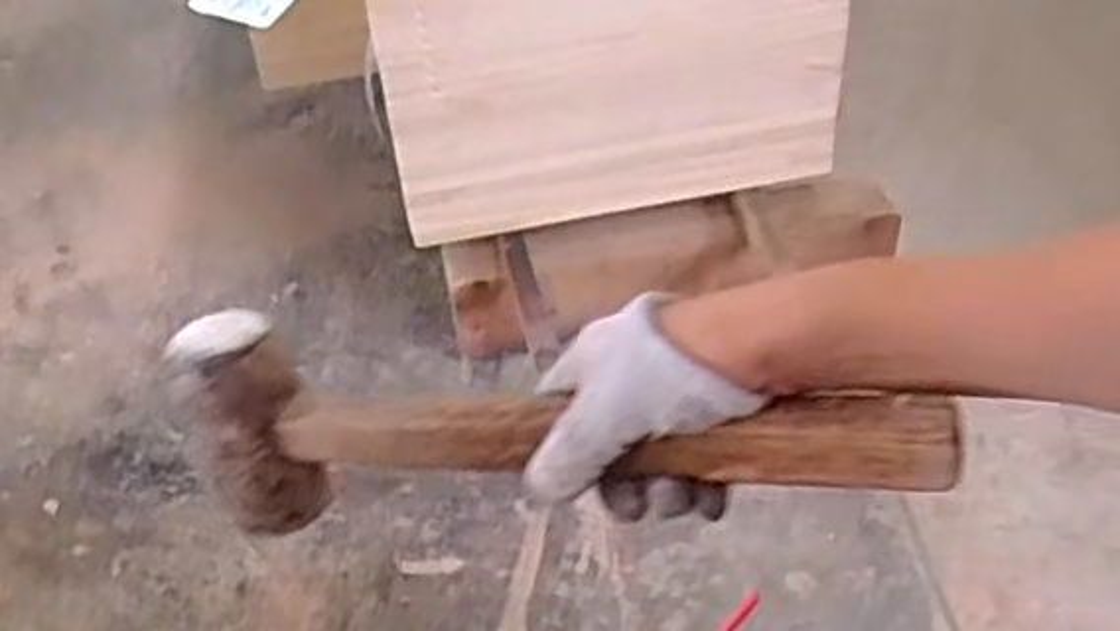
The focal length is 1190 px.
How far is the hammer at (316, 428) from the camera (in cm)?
50.3
